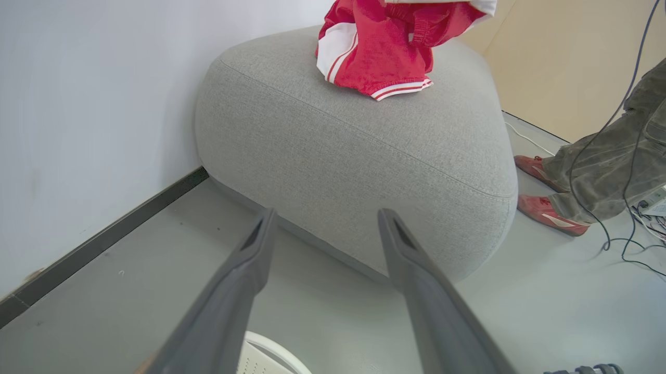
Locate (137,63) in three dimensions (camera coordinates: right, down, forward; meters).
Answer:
(-0.283, -0.170, 0.354)

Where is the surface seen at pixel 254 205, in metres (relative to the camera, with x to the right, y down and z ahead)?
(-0.159, 0.049, 0.509)

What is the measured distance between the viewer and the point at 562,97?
142.0 centimetres

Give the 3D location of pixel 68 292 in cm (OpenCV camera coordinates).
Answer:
(-42.4, 17.8, 38.1)

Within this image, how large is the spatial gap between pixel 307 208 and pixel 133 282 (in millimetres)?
324

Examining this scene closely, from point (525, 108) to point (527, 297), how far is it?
1341 millimetres

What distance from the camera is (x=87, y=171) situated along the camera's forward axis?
0.366 m

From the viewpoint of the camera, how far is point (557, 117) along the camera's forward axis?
4.892 feet

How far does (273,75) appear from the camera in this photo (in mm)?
378

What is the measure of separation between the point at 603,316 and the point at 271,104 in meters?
1.023

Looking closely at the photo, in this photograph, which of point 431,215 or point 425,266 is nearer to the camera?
point 425,266

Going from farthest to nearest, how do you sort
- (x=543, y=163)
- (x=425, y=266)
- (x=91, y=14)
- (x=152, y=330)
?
(x=543, y=163) → (x=152, y=330) → (x=91, y=14) → (x=425, y=266)

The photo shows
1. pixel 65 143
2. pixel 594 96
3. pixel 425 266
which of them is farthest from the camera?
pixel 594 96

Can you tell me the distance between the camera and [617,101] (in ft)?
4.310

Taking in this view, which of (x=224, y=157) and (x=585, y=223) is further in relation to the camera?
(x=585, y=223)

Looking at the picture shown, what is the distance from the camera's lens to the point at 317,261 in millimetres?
545

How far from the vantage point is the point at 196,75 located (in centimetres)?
45.8

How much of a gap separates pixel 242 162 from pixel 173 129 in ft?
0.546

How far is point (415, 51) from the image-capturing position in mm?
373

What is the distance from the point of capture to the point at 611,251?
0.902m

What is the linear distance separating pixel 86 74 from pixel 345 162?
35.1 cm

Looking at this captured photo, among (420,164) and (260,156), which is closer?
(420,164)

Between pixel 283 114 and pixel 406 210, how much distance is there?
223 mm
